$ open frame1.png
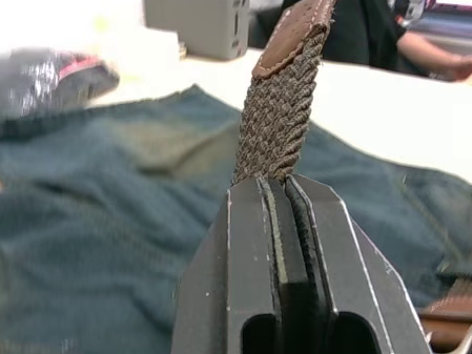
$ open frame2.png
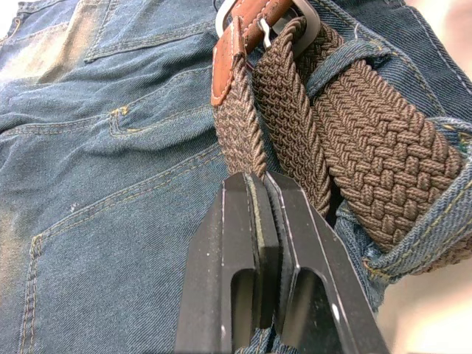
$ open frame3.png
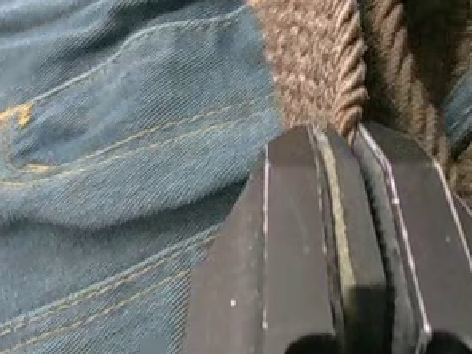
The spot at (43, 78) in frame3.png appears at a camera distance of 231 millimeters.
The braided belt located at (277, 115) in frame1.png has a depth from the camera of 116 millimeters.
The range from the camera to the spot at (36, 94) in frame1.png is 491 millimeters.
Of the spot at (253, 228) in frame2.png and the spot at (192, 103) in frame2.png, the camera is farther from the spot at (192, 103) in frame2.png.
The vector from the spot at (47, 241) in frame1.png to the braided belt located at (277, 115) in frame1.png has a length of 226 millimeters.
